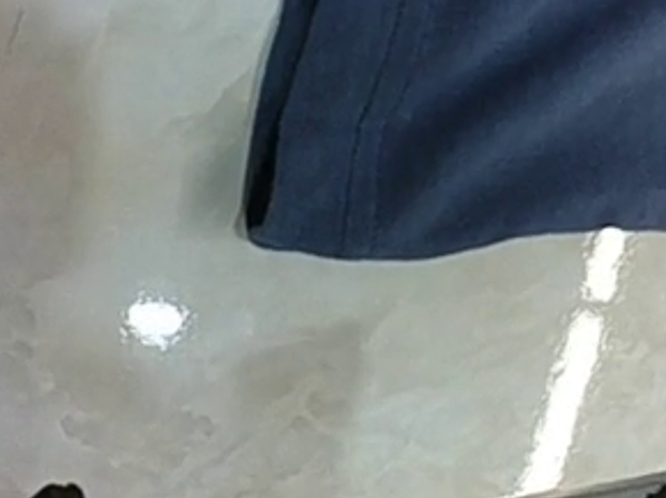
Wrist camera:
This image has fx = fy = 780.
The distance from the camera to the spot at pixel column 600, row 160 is 17.9 cm.
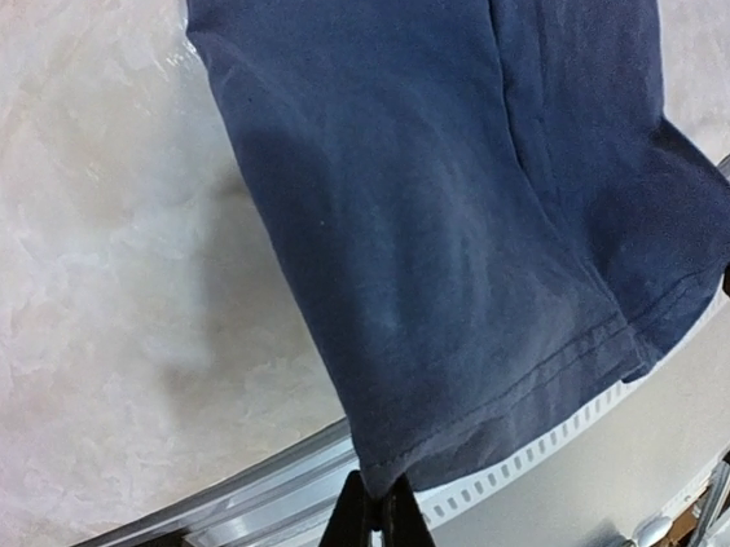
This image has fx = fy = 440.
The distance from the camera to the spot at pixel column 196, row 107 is 15.7 cm.
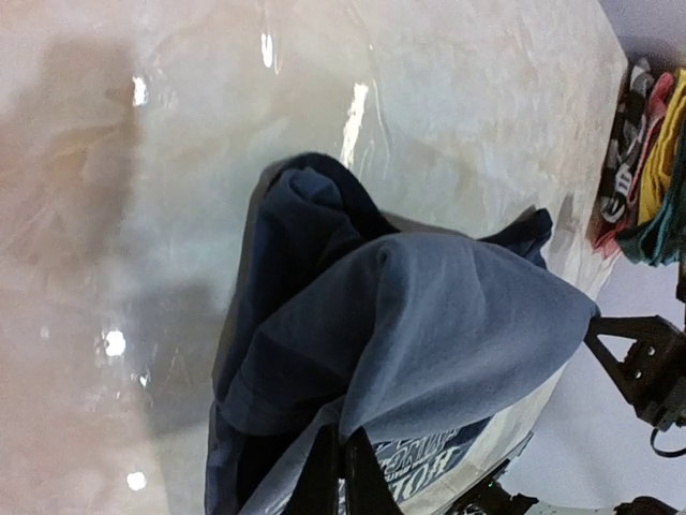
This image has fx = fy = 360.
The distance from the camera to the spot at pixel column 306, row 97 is 12.1 cm.
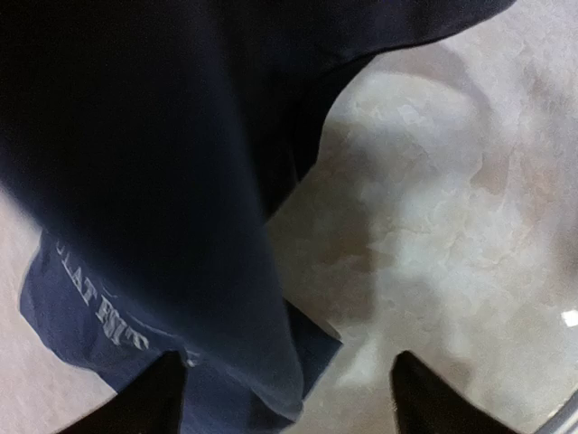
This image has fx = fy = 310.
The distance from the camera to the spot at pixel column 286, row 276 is 20.6 cm.
